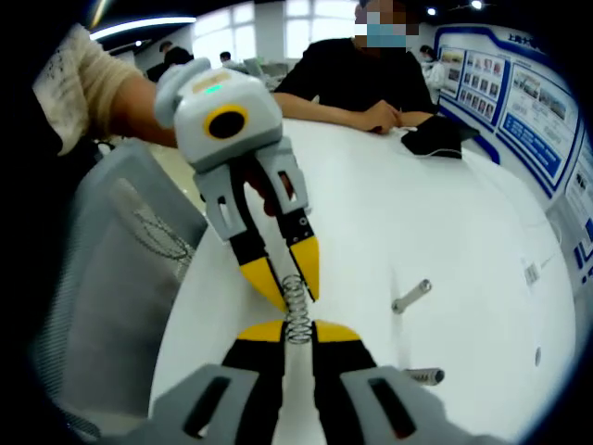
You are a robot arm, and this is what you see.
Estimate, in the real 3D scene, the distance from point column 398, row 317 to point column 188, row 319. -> about 22.0 centimetres
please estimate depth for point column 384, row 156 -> about 36.8 centimetres
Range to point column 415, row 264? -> about 20.7 centimetres
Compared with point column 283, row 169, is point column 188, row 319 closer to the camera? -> no
